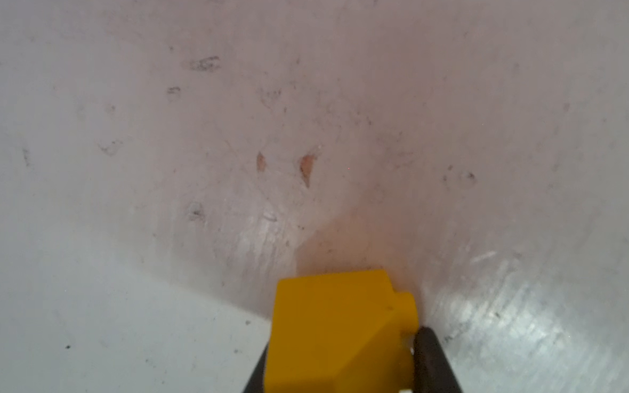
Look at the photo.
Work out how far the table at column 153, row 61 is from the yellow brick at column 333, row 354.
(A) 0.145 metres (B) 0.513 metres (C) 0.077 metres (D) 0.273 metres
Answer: C
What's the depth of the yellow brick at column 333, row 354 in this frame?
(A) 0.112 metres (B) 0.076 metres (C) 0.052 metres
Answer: B
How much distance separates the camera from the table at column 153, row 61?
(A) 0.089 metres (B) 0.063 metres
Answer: A
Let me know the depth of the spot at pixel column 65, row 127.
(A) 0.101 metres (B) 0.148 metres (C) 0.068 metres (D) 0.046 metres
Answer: A
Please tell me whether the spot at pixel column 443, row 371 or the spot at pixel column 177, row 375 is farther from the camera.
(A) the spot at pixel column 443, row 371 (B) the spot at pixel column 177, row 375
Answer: B
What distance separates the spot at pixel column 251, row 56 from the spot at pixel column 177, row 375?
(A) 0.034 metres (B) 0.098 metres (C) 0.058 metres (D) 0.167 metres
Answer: B
